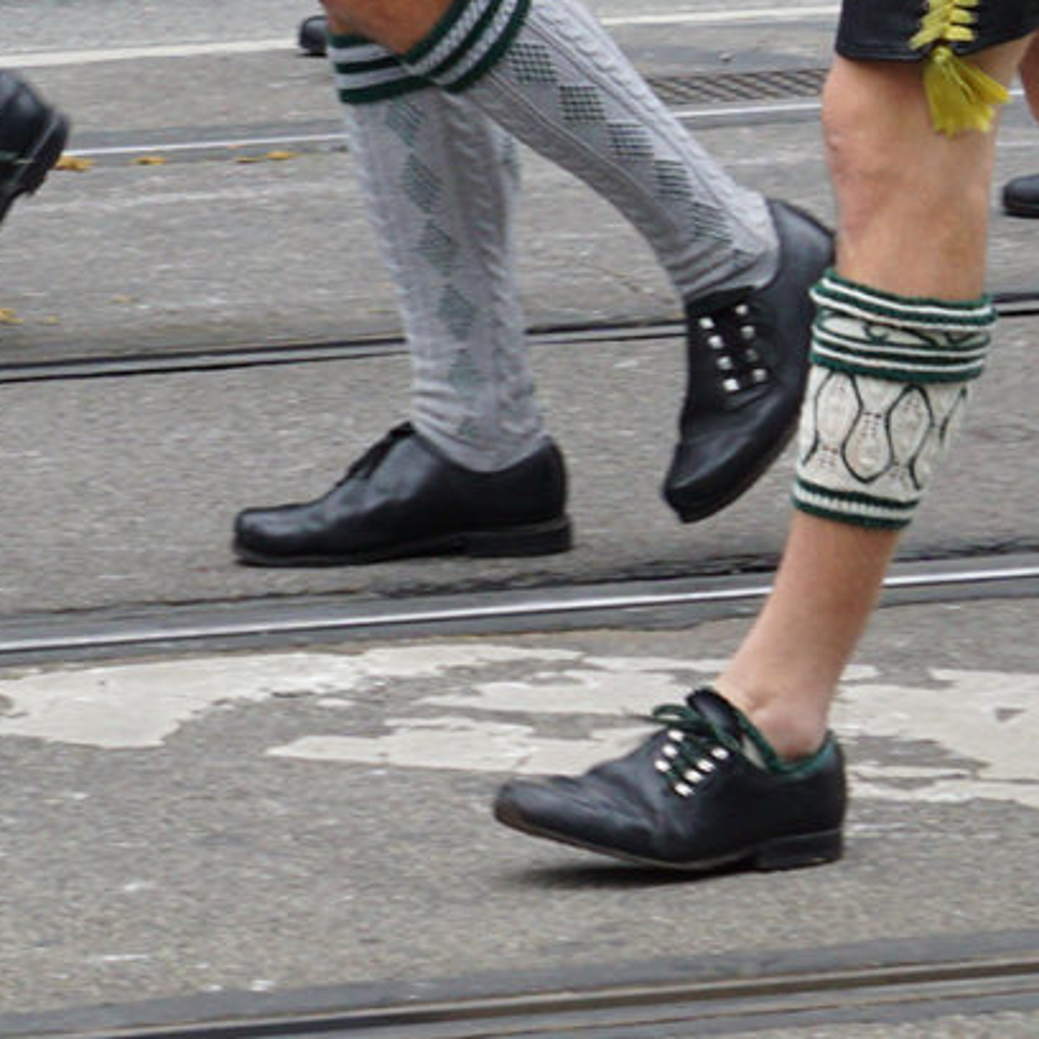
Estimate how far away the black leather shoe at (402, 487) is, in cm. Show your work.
Edges: (235, 517), (568, 500)
True size across the view ≈ 34.8 cm
Size in pixels = √((568 − 235)² + (517 − 500)²) = 333 px
Focal length ≈ 8450 px
Depth = focal length × true size / size in pixels = 8450 × 34.8 / 333 = 883.1 cm
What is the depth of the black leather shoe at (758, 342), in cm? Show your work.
Edges: (773, 198), (702, 521)
True size across the view ≈ 33.5 cm
Size in pixels = √((773 − 702)² + (521 − 198)²) = 331 px
Depth = focal length × true size / size in pixels = 8450 × 33.5 / 331 = 855.2 cm
